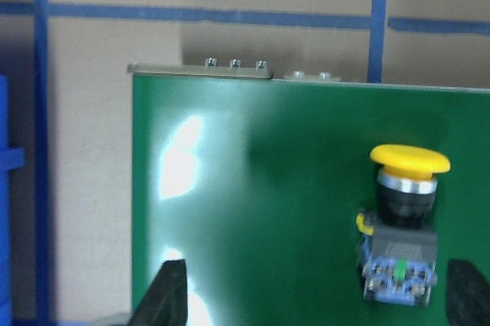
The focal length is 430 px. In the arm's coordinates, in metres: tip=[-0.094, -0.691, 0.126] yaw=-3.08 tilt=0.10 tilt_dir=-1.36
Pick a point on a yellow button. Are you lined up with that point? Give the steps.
Yellow button: pixel (402, 160)
Where the gripper would land: (313, 214)
Error right in the image ≈ 0.047 m
Error up in the image ≈ 0.032 m
Image right, in the arm's axes = (cos(yaw), sin(yaw)) = (cos(-3.08), sin(-3.08)) = (-0.998, -0.062)
Image up, in the arm's axes = (-sin(yaw), cos(yaw)) = (0.062, -0.998)
Move = error right * image right + error up * image up = 0.047 * (-0.998, -0.062) + 0.032 * (0.062, -0.998) = (-0.045, -0.035) m
Target = tip + move = (-0.094, -0.691) + (-0.045, -0.035) = (-0.139, -0.726) m
Distance to move = sqrt((-0.045)^2 + (-0.035)^2) = 0.057 m
Lined up (within 0.02 m)? 0.057 >= 0.02, so no
